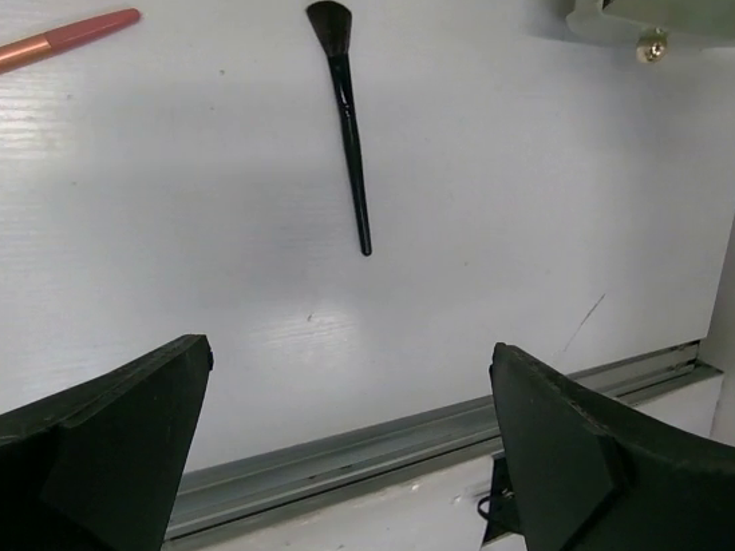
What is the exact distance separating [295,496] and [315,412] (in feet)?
0.280

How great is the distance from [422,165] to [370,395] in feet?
0.637

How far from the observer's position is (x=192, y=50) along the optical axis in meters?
0.318

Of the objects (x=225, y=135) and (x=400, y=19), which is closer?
(x=225, y=135)

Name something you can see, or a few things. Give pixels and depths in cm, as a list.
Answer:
- black brush (350, 127): 36.9 cm
- coral-pink stick (40, 47): 27.9 cm

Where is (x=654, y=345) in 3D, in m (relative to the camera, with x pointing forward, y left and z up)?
(0.618, -0.341, -0.084)

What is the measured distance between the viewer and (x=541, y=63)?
43.9cm

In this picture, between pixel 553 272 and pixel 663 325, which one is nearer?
pixel 553 272

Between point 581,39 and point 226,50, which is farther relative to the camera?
point 581,39

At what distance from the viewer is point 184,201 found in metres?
0.337

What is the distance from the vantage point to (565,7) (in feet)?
1.433

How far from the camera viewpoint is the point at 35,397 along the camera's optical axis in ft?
1.064

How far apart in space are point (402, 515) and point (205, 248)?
316mm

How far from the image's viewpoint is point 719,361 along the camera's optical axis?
705 millimetres

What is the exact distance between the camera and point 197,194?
34.0 cm

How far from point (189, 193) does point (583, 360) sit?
438 mm

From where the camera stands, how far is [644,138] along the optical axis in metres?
0.520

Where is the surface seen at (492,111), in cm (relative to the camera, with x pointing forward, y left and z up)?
(42.8, -10.1, 13.2)
